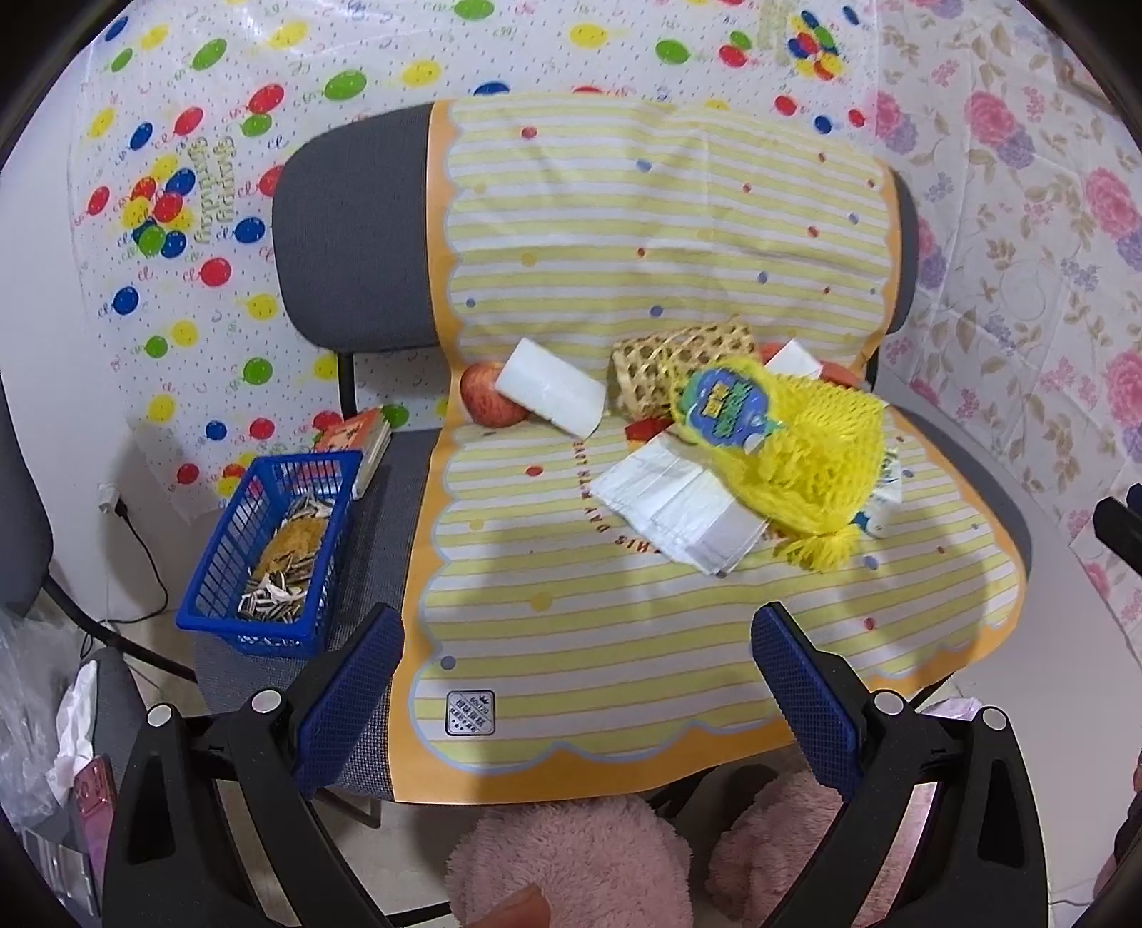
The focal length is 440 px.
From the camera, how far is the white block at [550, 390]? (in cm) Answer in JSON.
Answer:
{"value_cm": 39.3}
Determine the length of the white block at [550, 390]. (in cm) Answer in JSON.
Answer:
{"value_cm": 10.4}
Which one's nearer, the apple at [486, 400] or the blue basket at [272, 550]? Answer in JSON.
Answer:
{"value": "blue basket"}
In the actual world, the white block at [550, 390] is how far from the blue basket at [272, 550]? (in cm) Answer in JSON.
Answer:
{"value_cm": 27.8}
